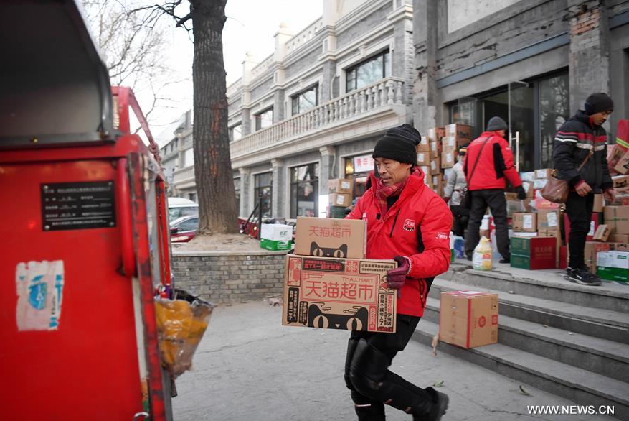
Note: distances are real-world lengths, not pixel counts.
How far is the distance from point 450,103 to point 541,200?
12.8 ft

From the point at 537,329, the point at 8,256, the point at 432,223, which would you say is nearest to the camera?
the point at 8,256

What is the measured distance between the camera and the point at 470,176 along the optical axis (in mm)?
6002

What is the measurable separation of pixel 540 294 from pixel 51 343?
4612mm

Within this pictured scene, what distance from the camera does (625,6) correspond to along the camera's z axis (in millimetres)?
6366

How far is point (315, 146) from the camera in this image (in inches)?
668

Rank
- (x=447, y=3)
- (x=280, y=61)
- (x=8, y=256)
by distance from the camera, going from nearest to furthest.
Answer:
(x=8, y=256), (x=447, y=3), (x=280, y=61)

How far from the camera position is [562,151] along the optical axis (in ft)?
14.8

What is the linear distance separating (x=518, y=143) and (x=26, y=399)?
27.8 ft

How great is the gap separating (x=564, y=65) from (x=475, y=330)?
18.1 feet

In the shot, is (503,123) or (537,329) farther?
(503,123)

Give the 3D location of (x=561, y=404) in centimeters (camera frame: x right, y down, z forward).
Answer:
(187, 147, 323)

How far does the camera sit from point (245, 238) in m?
7.93

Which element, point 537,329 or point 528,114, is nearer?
point 537,329

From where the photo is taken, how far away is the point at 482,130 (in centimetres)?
916

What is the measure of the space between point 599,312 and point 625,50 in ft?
15.2

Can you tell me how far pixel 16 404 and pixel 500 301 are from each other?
4.40 metres

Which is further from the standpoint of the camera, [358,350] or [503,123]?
[503,123]

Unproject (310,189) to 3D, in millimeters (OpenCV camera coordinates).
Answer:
(-154, -904, 18316)

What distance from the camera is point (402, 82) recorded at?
43.4ft

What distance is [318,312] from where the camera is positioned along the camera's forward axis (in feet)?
7.98

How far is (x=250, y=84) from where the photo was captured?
2495 cm

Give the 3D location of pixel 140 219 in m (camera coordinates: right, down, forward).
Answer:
(-0.71, 0.04, 1.74)
